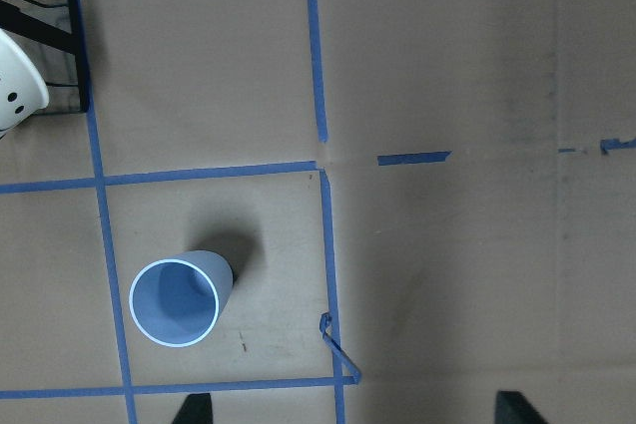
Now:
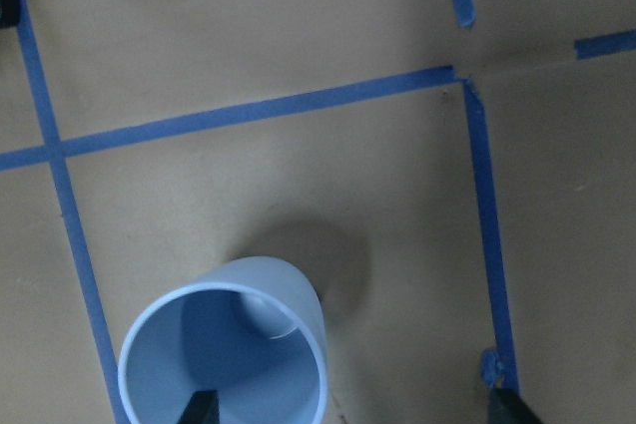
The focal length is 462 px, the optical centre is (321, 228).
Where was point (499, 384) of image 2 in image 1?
[329, 332]
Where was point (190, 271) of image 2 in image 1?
[167, 254]
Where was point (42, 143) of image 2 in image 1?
[93, 176]
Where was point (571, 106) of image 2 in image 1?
[374, 189]
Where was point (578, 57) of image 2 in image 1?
[379, 164]
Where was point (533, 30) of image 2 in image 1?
[357, 148]
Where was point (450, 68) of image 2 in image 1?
[314, 162]
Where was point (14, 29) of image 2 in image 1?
[85, 114]
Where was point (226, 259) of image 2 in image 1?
[187, 250]
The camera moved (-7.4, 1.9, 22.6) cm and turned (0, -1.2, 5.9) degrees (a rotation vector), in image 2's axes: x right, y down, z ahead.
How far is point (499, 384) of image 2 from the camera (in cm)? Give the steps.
Same point in image 1: (329, 332)
Lens distortion: small
Without the rotation = (329, 332) rotated by (0, 1.2, -5.9) degrees = (349, 330)
Shift in x = 349 − 499 = -150 px
Pixels from centre = 349 − 321 = 28 px
Depth = (focal length × move right − pixels from centre × move ahead) ÷ shift = (462 × (-7.4) − 28 × 22.6) ÷ (-150) = (-3418.8 − 632.8) ÷ (-150) = -4051.6 ÷ (-150) = 27.0 cm
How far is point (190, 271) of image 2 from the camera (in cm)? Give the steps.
Same point in image 1: (167, 254)
Lens distortion: small
Without the rotation = (167, 254) rotated by (0, 1.2, -5.9) degrees = (181, 269)
Shift in x = 181 − 190 = -9 px, too small to triangulate
Estimated depth ≈ 27.4 cm
